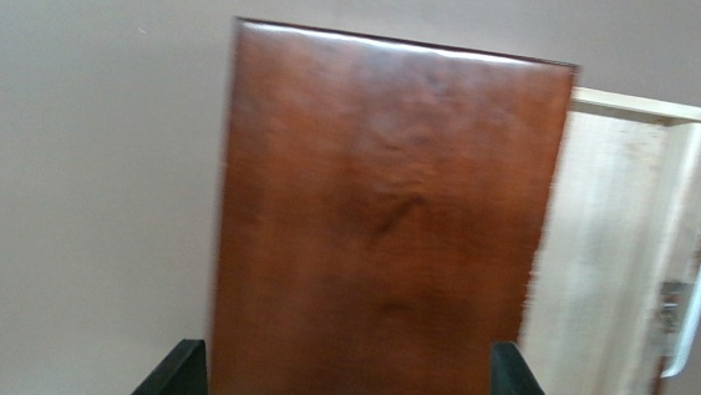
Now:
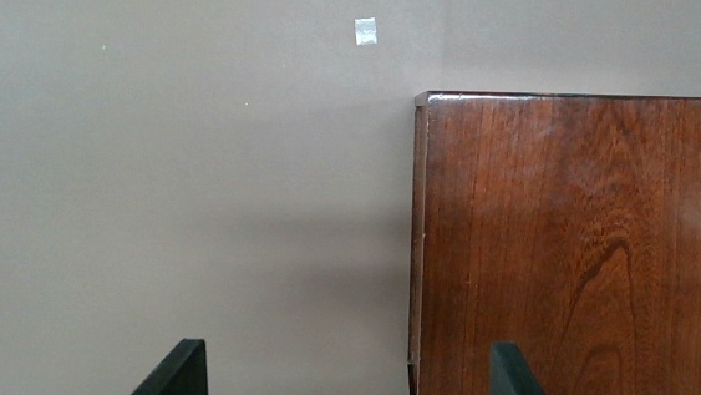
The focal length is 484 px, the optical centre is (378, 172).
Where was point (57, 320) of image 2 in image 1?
out of view
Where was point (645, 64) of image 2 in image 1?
[546, 36]
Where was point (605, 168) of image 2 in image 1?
[409, 119]
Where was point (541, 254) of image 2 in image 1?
[336, 199]
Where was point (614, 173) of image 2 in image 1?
[417, 125]
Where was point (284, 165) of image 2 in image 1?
[173, 96]
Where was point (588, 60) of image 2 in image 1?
[486, 25]
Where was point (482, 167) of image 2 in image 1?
[283, 102]
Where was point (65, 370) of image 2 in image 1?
out of view
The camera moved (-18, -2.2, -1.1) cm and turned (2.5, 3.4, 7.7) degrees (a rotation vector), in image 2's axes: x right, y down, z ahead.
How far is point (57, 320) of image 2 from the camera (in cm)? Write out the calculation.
In image 1: out of view, so can't triangulate
Estimated depth ≈ 61.2 cm
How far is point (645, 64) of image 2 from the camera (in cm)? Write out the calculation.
In image 1: (546, 36)
Lens distortion: small
With the camera's turn undone = (546, 36) rotated by (-2.5, -3.4, -7.7) degrees = (495, 42)
Disparity in x = 495 − 645 = -150 px
Pixels from centre = 495 − 378 = 117 px
Depth = (focal length × move right − pixels from centre × move ahead) / disparity = (484 × (-18) − 117 × (-1.1)) / (-150) = (-8712 − (-128.7)) / (-150) = -8583.3 / (-150) = 57.2 cm
